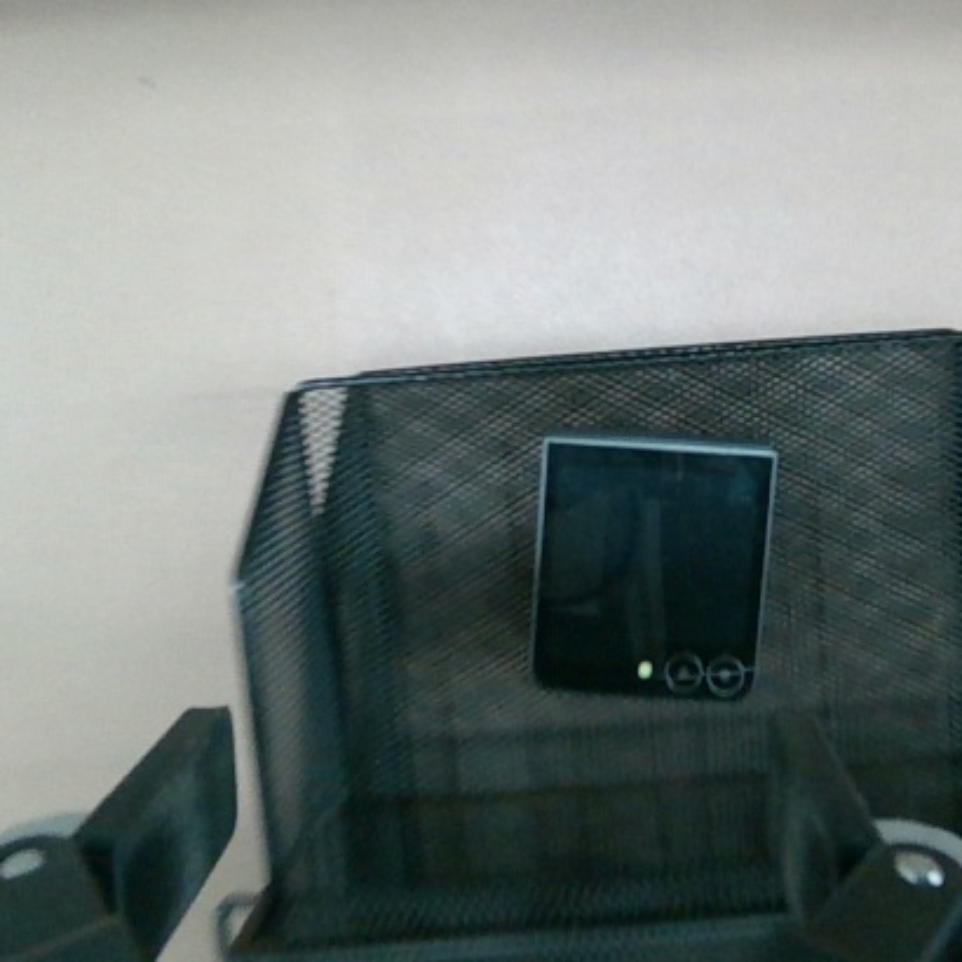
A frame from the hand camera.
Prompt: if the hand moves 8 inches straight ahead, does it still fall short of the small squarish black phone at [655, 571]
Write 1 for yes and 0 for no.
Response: 0

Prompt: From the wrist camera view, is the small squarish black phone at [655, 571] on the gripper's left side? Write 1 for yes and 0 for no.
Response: 0

